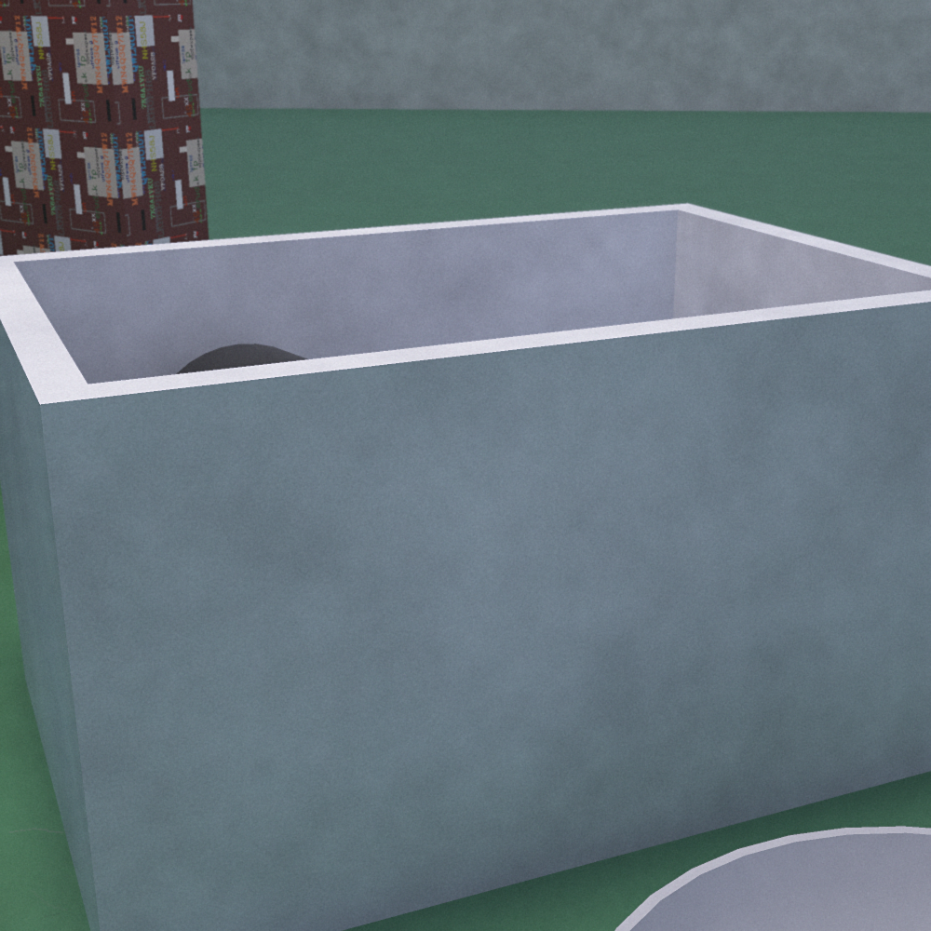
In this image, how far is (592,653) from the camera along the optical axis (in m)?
0.41

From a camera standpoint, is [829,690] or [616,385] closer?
[616,385]

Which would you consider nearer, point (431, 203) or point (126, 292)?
point (126, 292)

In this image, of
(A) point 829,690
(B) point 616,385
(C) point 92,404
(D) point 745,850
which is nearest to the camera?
(C) point 92,404

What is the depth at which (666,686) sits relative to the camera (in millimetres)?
427

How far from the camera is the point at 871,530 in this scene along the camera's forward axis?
441mm

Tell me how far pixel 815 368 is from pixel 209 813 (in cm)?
21.6

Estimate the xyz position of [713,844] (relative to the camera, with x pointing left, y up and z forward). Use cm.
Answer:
(-8.0, -12.2, 44.6)

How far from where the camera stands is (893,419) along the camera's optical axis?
43.0 centimetres

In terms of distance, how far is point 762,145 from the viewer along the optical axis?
2305 millimetres

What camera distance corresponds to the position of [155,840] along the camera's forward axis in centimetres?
37.3

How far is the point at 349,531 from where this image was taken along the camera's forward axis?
36.8cm

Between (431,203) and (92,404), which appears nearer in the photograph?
(92,404)

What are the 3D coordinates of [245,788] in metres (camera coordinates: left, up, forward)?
(0.060, -0.088, 0.379)

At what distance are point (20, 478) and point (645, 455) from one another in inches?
7.50

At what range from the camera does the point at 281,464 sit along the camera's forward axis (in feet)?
1.16

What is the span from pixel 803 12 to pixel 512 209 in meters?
1.45

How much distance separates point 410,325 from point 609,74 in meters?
2.51

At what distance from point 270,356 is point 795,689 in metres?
0.21

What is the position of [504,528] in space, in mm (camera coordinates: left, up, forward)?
(-11, -18, 387)

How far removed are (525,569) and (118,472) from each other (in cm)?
11.9

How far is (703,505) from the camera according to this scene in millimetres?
412

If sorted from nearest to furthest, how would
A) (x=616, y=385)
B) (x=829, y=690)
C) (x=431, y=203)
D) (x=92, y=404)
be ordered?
(x=92, y=404) → (x=616, y=385) → (x=829, y=690) → (x=431, y=203)
